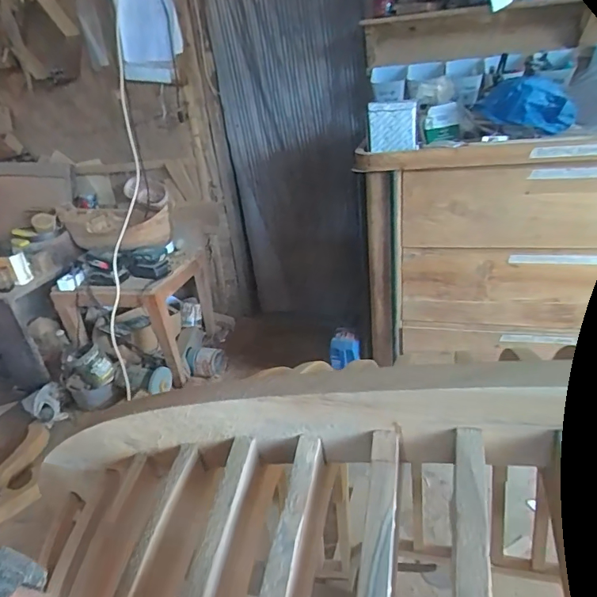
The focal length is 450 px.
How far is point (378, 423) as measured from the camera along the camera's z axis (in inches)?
16.29

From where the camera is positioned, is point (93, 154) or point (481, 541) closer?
point (481, 541)

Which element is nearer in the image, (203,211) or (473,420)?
(473,420)

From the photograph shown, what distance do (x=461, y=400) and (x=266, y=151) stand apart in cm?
150.9

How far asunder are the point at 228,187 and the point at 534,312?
47.20 inches

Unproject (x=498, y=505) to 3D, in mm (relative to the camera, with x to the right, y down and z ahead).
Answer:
(370, 383, 828)

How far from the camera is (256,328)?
6.845 ft

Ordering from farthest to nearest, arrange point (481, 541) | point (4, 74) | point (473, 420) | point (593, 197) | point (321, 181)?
point (4, 74), point (321, 181), point (593, 197), point (473, 420), point (481, 541)

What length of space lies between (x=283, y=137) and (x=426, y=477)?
1.269 meters

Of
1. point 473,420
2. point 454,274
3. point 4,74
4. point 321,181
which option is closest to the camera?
point 473,420

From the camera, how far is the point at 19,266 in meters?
1.577

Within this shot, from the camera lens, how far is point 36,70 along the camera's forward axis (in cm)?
174.2

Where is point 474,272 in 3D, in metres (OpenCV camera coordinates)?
(0.479, -0.070, 1.215)

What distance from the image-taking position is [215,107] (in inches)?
66.01

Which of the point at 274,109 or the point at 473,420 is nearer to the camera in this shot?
the point at 473,420

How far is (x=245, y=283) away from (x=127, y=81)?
0.904 meters

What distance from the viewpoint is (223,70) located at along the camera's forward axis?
1.629m

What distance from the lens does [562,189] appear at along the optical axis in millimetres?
1052

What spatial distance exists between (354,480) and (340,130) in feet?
3.678

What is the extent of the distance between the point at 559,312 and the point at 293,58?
120.6 cm

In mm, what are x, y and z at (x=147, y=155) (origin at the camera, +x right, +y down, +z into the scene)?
(-626, -593, 1856)

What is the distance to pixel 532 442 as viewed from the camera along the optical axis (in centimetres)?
37.4

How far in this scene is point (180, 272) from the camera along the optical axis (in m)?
1.660
